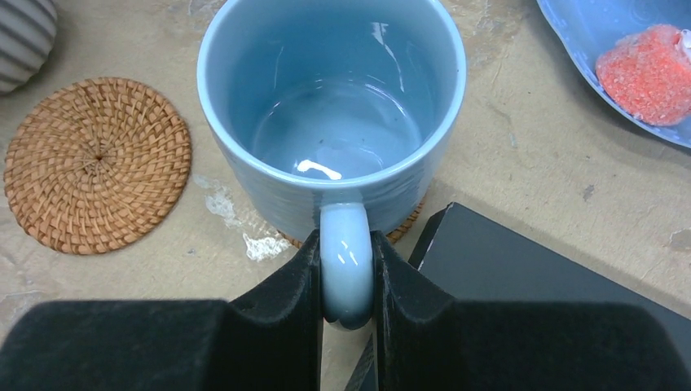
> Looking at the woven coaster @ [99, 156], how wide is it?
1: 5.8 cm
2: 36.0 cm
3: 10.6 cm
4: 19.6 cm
3
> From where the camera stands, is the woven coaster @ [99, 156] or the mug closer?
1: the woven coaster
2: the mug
2
